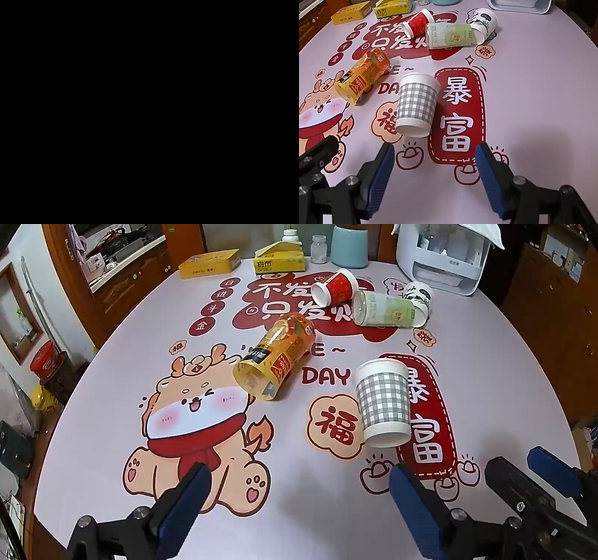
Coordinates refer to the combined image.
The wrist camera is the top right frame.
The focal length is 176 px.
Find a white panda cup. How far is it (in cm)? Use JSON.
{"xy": [484, 20], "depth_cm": 38.9}
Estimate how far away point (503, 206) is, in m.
0.07
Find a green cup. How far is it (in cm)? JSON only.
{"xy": [451, 36], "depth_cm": 38.1}
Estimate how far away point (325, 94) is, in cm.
38.1
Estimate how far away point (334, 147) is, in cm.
13.5
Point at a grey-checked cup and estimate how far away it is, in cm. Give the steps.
Position in the image: (417, 102)
Edge pixels: (397, 102), (435, 107)
Span in the image = sqrt((435 - 397)**2 + (107 - 102)**2) = 38 px
Real span ~ 5.8 cm
Distance = focal length * real span / span in the image = 176 * 5.8 / 38 = 26.9 cm
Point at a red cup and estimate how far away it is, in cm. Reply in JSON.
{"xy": [418, 24], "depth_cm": 43.7}
